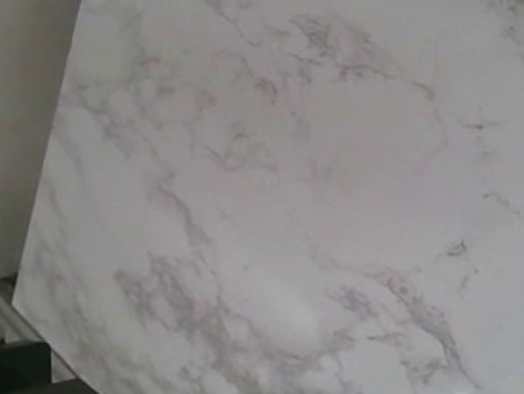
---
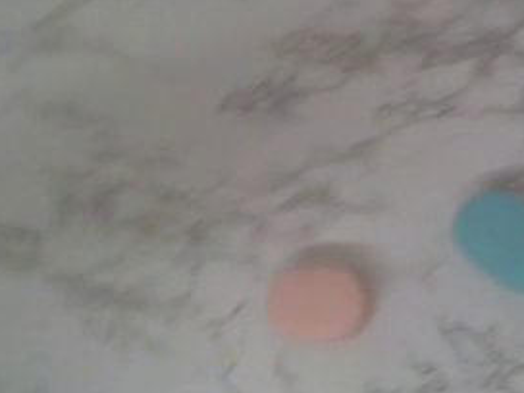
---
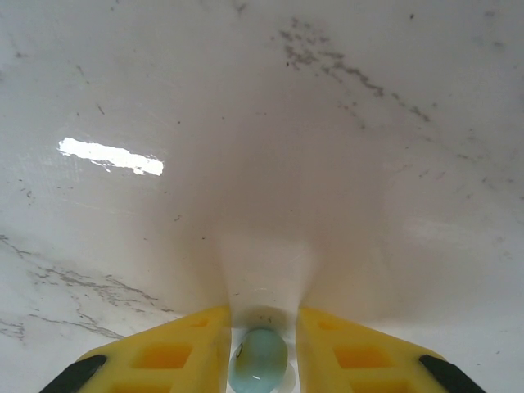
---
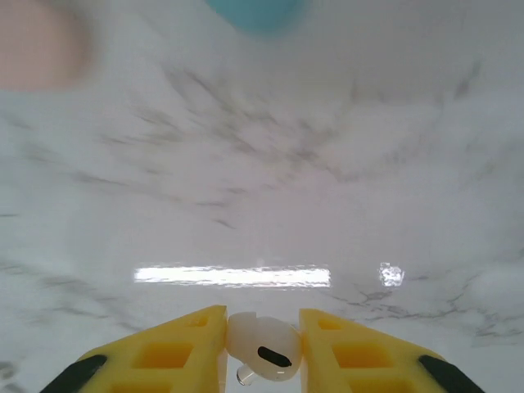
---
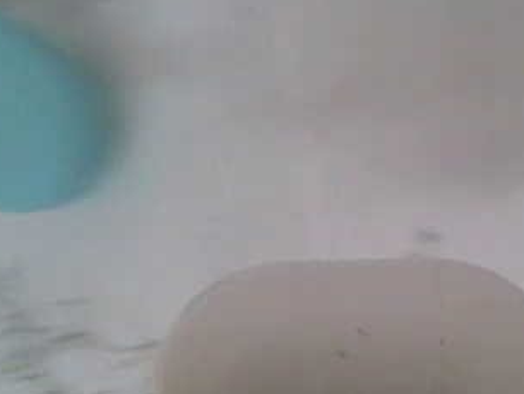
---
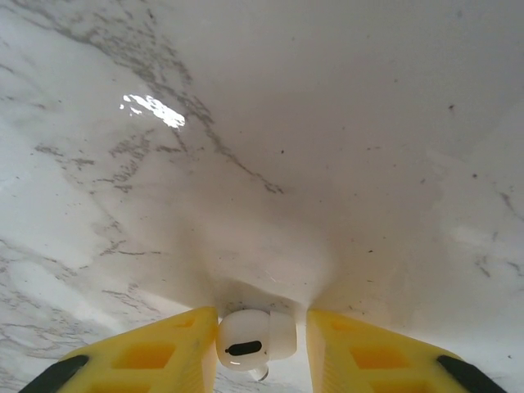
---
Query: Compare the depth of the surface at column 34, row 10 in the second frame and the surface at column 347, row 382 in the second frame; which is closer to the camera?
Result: surface at column 347, row 382 in the second frame
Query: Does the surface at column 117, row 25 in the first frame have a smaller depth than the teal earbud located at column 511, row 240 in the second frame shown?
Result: Nope.
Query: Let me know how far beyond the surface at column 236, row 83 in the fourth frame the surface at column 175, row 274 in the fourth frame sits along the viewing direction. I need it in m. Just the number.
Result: 0.040
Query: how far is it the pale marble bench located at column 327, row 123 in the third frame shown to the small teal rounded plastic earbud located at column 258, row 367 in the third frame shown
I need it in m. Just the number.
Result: 0.068
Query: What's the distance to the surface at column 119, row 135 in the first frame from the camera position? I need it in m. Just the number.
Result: 0.669
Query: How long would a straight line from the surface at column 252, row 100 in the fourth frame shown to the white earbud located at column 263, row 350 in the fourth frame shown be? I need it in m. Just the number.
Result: 0.119
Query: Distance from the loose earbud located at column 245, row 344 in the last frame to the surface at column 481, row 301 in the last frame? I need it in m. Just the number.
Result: 0.059
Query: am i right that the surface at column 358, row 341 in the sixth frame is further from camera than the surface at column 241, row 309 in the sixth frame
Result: Nope.
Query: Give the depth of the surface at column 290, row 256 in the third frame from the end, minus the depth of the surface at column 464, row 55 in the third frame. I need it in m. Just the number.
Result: 0.134
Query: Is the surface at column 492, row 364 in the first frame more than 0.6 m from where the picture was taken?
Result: Nope.
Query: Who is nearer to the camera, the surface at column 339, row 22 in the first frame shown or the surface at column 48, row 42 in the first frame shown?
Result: surface at column 339, row 22 in the first frame shown
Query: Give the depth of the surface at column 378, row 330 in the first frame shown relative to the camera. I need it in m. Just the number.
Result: 0.465
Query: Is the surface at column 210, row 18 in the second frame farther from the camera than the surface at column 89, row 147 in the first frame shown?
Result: Nope.
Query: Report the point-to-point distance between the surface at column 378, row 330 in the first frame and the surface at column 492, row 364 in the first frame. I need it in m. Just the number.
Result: 0.077
